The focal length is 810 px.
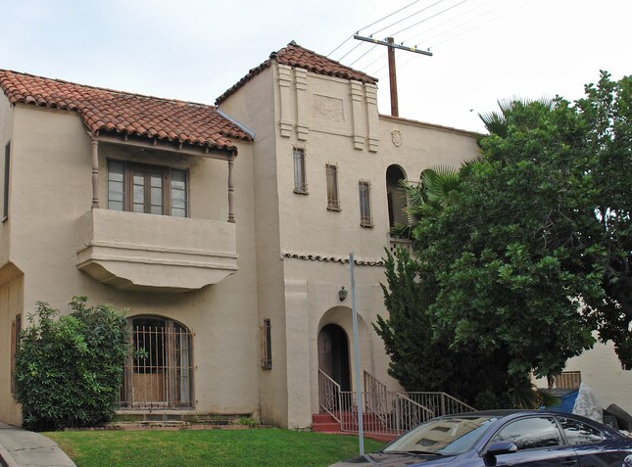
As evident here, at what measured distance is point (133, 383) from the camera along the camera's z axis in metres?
17.8

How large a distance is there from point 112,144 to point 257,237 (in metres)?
4.28

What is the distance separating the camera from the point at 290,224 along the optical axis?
19.6 m

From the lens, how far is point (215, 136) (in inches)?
755

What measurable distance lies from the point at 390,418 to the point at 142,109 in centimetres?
947

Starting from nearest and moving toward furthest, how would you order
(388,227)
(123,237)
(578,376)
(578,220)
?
(578,220)
(123,237)
(388,227)
(578,376)

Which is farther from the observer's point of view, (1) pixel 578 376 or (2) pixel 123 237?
(1) pixel 578 376

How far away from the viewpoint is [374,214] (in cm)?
2116

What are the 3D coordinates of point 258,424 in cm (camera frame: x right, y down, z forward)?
(-137, 451, 1897)

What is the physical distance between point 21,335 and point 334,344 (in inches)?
322

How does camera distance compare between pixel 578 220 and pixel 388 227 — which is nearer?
pixel 578 220

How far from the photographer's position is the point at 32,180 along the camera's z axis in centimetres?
1764

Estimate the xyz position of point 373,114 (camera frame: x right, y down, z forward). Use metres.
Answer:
(1.52, -3.16, 21.79)

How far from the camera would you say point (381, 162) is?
2173cm

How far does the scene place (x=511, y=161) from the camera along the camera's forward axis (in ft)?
49.8

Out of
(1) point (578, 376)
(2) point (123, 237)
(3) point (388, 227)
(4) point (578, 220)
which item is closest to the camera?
(4) point (578, 220)

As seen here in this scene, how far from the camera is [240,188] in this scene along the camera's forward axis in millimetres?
20316

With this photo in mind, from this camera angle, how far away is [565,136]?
14.7 m

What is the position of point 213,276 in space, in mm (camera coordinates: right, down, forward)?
(-2357, 986, 18439)

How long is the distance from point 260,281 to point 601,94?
29.5ft

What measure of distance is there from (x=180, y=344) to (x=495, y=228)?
7.87m

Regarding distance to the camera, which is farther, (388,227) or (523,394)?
(388,227)

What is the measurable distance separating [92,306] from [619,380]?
1712 cm
